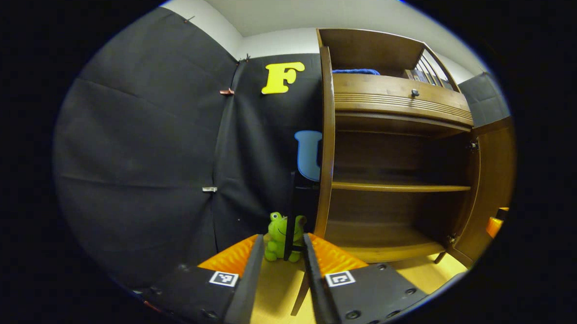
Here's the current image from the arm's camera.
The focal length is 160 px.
Query: From the camera, how far is the surface at (x=286, y=85) (cm)?
Result: 97.3
Query: closer one? the surface at (x=179, y=114) / the surface at (x=365, y=81)
Result: surface at (x=365, y=81)
Query: Of the surface at (x=251, y=131) and the surface at (x=167, y=107), which lies nearer to the camera?
Result: surface at (x=167, y=107)
Query: the surface at (x=236, y=150) vs the surface at (x=188, y=212), which is further away
Result: surface at (x=236, y=150)
